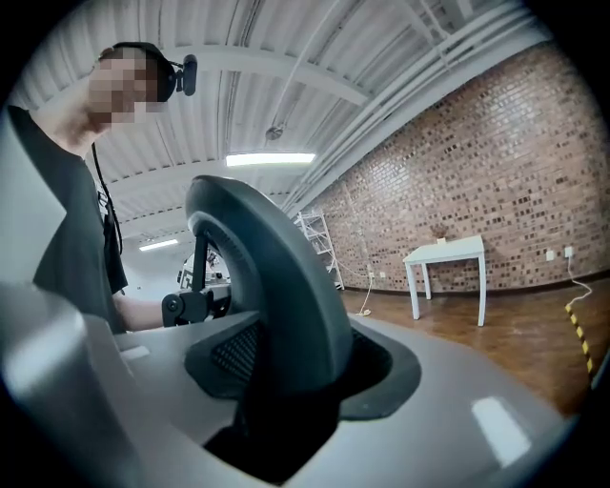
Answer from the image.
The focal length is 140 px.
Prompt: Looking at this photo, what's the depth of the surface at (281, 270) in millimetres?
Response: 75 millimetres

Prompt: Camera distance of the surface at (291, 288) in millimetres?
Response: 74 millimetres

Prompt: Does the surface at (342, 355) lie beyond 100 millimetres of the camera?
Response: no

Prompt: Depth of the surface at (272, 259) from the viewer in millimetres?
Response: 78 millimetres

Prompt: How much distance separates the camera from the surface at (271, 274) in millimetres?
Response: 79 millimetres

Prompt: For this image, determine the depth of the surface at (315, 308). Report lengths in millimetres.
Response: 68 millimetres

